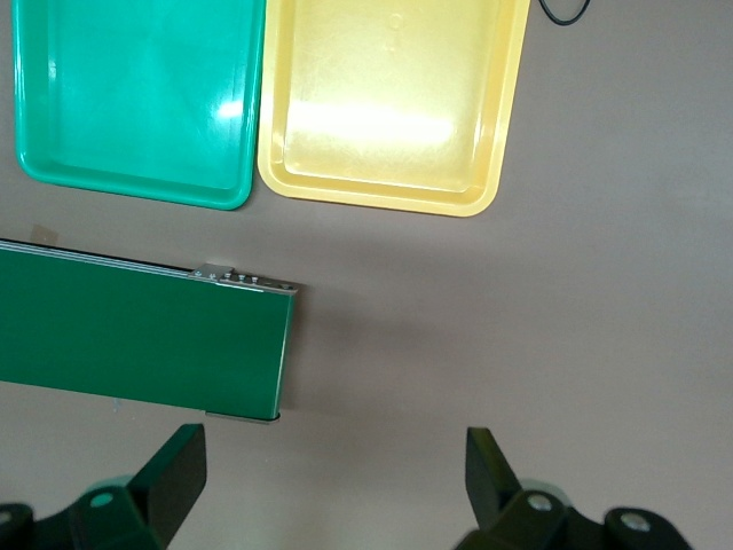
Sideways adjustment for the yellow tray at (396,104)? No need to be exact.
right 0.04 m
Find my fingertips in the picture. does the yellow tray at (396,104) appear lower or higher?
higher
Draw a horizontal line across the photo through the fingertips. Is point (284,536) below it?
yes
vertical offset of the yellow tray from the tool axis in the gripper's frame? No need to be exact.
up 0.21 m
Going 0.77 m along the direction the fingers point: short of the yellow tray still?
no
